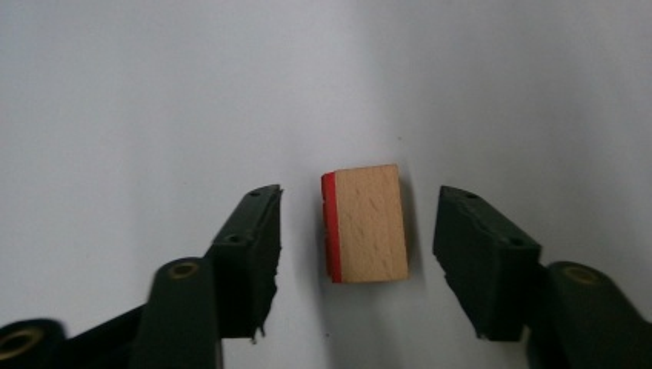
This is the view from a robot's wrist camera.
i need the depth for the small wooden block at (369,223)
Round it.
Around 0.10 m.
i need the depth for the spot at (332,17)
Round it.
Around 0.14 m.
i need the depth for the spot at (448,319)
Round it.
Around 0.11 m.
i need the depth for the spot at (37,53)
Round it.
Around 0.15 m.
